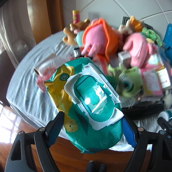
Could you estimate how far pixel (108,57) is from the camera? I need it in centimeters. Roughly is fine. 22 centimeters.
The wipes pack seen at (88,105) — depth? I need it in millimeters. 103 millimeters.
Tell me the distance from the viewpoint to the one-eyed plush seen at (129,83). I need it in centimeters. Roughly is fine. 16 centimeters.
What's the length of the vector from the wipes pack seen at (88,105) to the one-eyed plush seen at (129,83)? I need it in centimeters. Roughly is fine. 11 centimeters.
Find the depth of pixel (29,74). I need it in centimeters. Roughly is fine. 31 centimeters.
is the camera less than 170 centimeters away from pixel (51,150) Yes.
